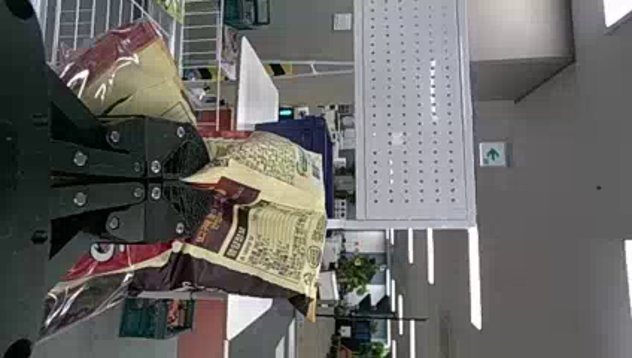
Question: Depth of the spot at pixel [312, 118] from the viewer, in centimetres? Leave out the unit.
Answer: 141.5

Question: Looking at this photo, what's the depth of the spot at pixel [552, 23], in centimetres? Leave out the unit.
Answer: 214.5

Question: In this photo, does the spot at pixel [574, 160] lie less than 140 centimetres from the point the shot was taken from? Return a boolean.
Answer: False

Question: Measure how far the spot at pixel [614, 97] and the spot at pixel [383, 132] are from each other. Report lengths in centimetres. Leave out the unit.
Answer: 199.7

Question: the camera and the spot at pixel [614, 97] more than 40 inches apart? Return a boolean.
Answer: True

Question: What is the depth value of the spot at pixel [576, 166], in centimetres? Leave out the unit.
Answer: 207.6

